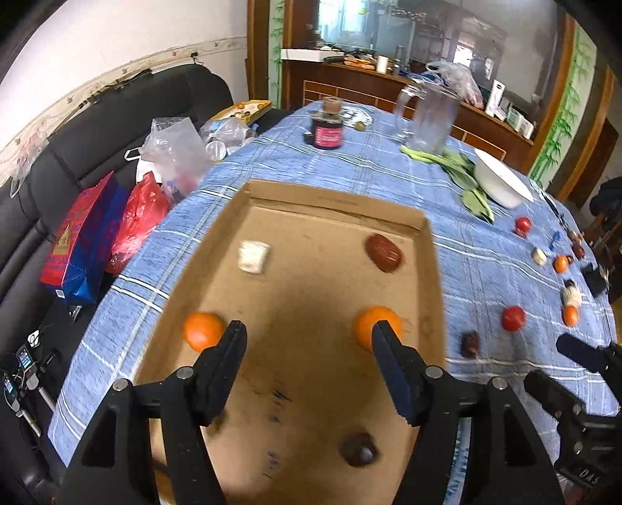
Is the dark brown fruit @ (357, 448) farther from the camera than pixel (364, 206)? No
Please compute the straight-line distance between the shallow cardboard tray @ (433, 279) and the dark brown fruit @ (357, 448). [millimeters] 153
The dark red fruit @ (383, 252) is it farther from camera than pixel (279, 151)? No
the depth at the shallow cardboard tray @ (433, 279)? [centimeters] 19.4
